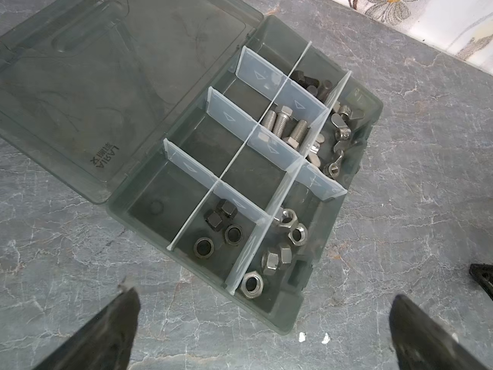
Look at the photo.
The grey plastic box @ x=129, y=87 has a width of 40.5 cm.
Going straight from the grey plastic box @ x=129, y=87 to the hinged lid @ x=85, y=82 covers 4.5 cm.
